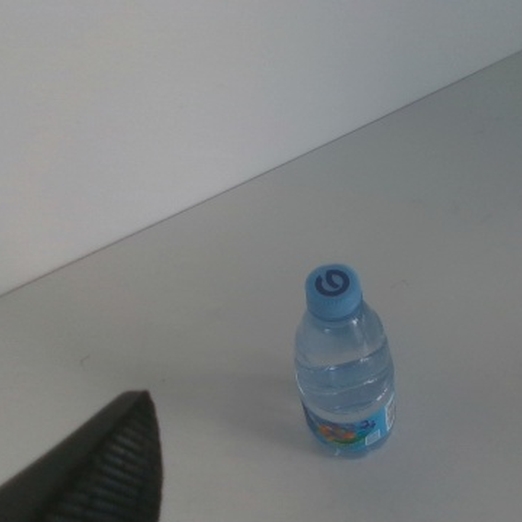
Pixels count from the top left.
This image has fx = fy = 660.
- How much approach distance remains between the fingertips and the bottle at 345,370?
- ~244 mm.
